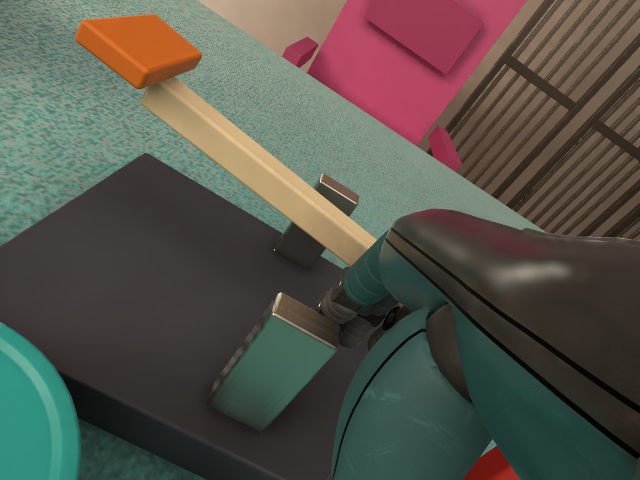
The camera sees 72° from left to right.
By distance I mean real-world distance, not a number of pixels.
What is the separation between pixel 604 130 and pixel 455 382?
241.8cm

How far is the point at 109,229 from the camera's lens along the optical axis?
0.242 metres

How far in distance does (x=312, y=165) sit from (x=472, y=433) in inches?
18.67

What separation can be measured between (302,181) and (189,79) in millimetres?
382

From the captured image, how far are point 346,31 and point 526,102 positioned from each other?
38.49 inches

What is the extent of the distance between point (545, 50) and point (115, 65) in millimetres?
2835

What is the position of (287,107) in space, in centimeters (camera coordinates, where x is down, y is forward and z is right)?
(-19.8, 65.5, -4.9)

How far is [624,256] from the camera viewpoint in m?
0.066

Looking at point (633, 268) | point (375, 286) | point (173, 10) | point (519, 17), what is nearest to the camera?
point (633, 268)

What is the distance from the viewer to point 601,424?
5.3 cm

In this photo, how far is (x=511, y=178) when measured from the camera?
2.214 meters

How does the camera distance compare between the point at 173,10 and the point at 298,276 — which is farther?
the point at 173,10

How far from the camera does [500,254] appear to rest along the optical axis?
8.2 cm

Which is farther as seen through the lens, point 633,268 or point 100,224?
point 100,224

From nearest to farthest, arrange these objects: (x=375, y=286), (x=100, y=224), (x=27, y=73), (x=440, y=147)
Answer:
(x=375, y=286) → (x=100, y=224) → (x=27, y=73) → (x=440, y=147)

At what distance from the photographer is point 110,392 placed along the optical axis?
17.6 centimetres

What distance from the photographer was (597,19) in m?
1.845

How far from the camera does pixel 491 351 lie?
6.9 cm

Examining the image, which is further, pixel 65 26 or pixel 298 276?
pixel 65 26

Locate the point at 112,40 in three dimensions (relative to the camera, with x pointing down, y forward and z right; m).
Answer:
(-0.077, 0.168, -0.080)

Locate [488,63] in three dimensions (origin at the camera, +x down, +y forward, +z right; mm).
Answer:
(-1018, 2530, 972)

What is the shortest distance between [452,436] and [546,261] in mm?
37

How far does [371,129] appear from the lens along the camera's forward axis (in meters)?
0.829
